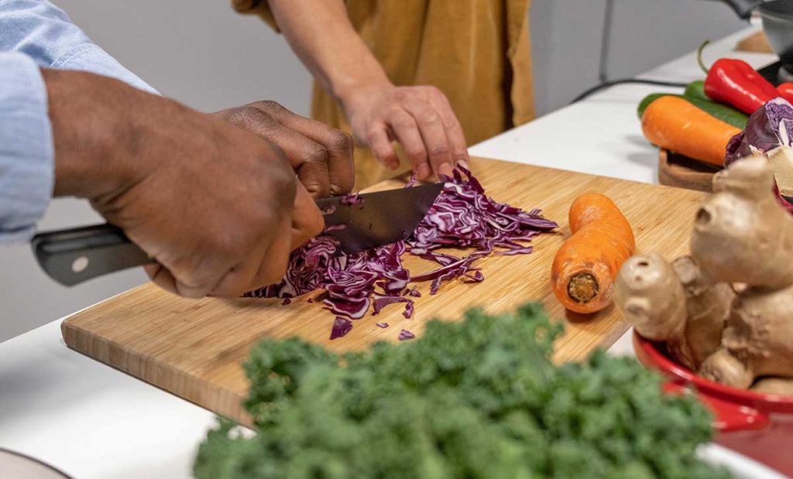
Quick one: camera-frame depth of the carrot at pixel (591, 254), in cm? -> The depth is 85.4 cm.
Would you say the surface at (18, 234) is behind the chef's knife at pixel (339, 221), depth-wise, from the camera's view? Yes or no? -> no
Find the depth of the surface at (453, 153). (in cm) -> 110.7 cm, roughly.
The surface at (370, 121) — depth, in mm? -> About 1144 mm from the camera.
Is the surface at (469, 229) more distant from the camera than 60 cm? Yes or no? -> yes
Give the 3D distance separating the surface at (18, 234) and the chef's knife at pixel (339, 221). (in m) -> The distance is about 0.276 m.
